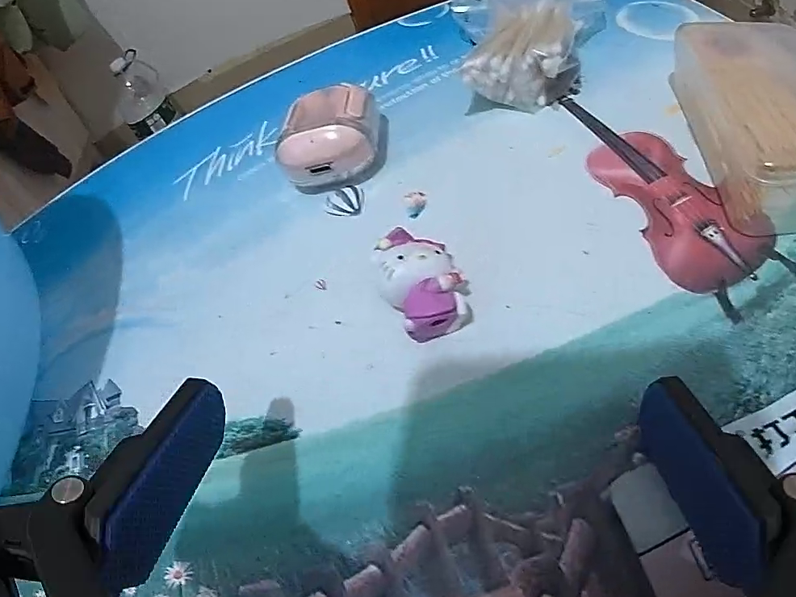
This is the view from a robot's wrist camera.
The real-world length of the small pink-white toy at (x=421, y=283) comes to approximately 36 millimeters.
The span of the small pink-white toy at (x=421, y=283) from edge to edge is 22 millimeters.
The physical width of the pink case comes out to 39 millimeters.
